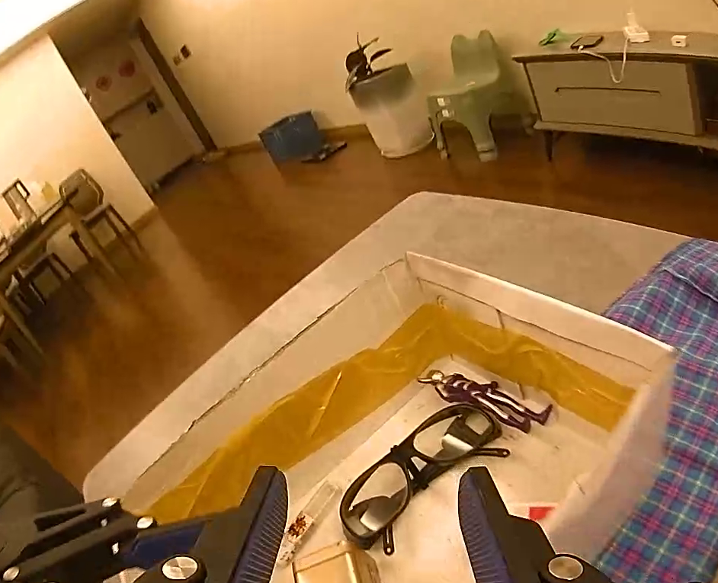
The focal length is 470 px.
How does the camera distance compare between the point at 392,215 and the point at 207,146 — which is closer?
the point at 392,215

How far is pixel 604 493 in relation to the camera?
174mm

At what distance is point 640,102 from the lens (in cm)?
116.9

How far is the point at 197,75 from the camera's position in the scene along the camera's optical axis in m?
4.218

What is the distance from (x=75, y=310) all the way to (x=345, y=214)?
2362 mm

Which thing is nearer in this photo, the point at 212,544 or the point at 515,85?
the point at 212,544

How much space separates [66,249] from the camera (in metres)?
3.616

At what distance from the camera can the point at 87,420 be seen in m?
1.696

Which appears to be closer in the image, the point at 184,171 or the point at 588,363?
the point at 588,363

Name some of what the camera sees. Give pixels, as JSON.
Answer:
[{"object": "small clear tube", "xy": [314, 514]}]

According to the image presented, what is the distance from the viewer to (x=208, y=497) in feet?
1.044

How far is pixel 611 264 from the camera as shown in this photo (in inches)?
16.92

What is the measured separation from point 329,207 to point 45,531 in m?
2.138

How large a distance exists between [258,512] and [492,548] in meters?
0.049

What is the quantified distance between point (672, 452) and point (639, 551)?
7.5 centimetres

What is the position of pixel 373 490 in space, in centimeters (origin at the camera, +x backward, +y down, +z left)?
(-33.8, 15.2, -1.1)

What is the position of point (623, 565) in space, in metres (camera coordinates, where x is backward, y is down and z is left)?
(-0.212, 0.158, -0.160)

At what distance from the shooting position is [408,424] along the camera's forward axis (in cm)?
38.1
